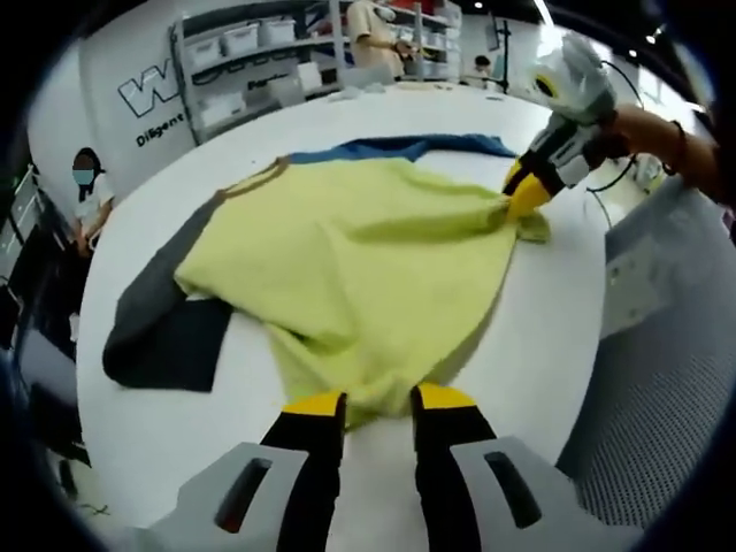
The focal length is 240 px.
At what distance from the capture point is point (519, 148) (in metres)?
0.406

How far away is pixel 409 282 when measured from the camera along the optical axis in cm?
18.5

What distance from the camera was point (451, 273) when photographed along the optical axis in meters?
0.189

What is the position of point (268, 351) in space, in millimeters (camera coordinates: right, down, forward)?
(-77, 56, 163)

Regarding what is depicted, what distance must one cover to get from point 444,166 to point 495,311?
0.252 metres

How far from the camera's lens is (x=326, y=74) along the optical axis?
2101mm

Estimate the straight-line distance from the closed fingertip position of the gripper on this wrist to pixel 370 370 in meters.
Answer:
0.009

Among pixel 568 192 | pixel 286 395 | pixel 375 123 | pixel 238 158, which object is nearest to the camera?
pixel 286 395

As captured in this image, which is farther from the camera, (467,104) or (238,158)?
(467,104)

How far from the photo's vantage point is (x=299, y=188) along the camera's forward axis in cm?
30.4

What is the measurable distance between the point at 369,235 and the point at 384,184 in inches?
4.39

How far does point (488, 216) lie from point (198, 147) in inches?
40.44

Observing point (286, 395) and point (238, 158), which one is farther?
point (238, 158)

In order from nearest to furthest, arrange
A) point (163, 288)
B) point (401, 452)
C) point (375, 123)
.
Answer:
point (401, 452), point (163, 288), point (375, 123)

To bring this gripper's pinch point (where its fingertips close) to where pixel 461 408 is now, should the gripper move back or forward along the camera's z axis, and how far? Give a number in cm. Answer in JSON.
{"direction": "back", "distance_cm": 4.3}

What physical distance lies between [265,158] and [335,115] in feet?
1.094

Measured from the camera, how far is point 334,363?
147 millimetres

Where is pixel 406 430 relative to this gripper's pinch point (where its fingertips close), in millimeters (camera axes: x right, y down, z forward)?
(22, 42, 0)

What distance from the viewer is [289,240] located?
21.4 cm

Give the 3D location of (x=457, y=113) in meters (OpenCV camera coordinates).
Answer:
(0.261, -0.504, 0.606)

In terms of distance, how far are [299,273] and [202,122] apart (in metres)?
2.029

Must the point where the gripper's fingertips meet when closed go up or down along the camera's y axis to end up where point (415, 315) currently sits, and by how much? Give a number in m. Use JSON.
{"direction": "up", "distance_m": 0.024}

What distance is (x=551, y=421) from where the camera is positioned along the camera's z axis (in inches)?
4.34

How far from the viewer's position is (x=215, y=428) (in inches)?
4.80

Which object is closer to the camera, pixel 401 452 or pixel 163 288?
pixel 401 452

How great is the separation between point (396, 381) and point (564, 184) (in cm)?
22.2

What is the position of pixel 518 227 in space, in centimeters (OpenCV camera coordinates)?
(15.2, -5.1, 22.1)
